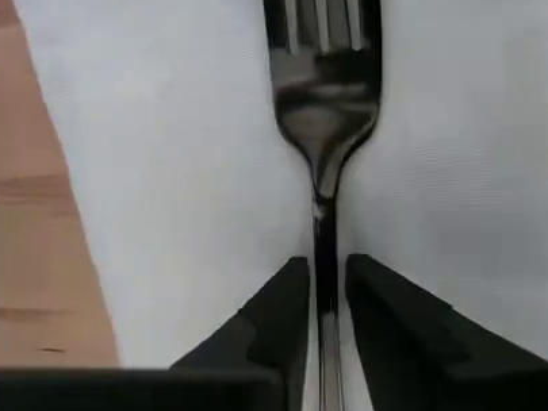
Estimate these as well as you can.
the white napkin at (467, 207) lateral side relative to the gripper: Right.
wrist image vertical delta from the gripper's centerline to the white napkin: 2.1 cm up.
